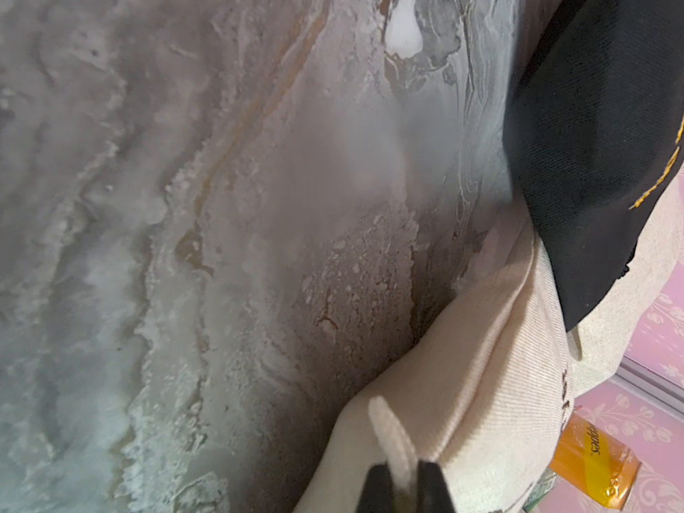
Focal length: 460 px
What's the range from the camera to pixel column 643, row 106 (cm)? 15.4 centimetres
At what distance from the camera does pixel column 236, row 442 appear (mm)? 166 millimetres
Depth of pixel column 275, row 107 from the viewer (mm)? 123 millimetres
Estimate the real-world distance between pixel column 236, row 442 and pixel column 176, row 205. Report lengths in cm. 8.6 centimetres
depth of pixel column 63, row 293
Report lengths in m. 0.107 metres
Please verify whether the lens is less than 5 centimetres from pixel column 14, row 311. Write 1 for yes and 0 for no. 0
